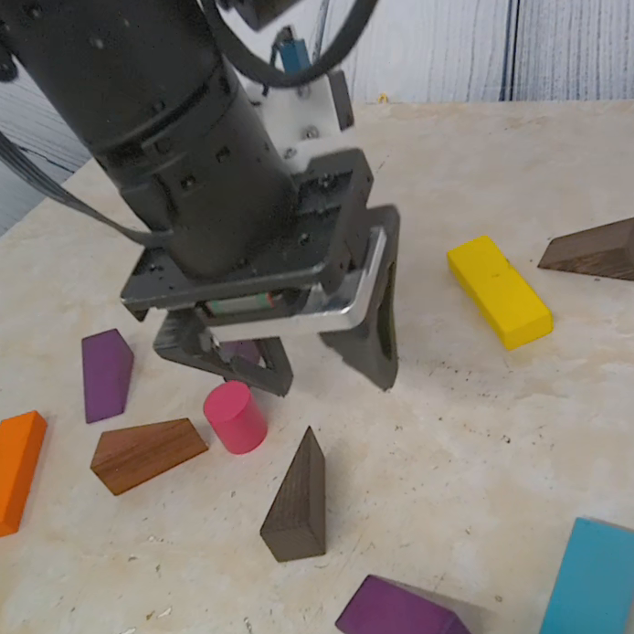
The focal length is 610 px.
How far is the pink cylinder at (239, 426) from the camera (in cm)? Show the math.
Real size: about 4.0 cm
Endpoints: (219, 386), (251, 450)
Apparent size = sqrt((251 - 219)^2 + (450 - 386)^2) = 72 px
Depth = focal length * real size / apparent size = 610 * 4.0 / 72 = 33.9 cm
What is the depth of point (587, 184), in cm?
43.5
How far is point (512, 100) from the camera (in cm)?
53.6
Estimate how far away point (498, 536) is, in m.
0.293
